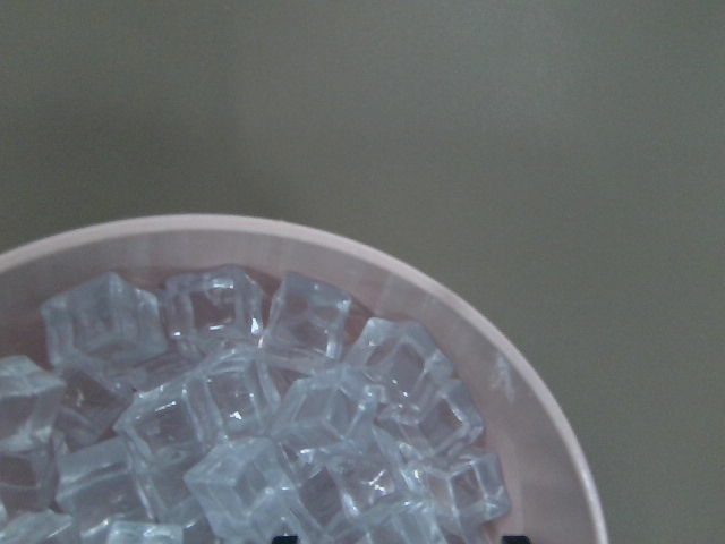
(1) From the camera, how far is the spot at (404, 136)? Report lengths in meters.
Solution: 0.233 meters
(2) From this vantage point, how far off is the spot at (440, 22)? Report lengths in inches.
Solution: 9.3 inches
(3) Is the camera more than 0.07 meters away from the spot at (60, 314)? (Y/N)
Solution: Y
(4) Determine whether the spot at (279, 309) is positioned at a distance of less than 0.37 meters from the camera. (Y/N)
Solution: Y
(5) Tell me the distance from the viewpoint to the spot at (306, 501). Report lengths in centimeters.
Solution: 16.5 centimeters
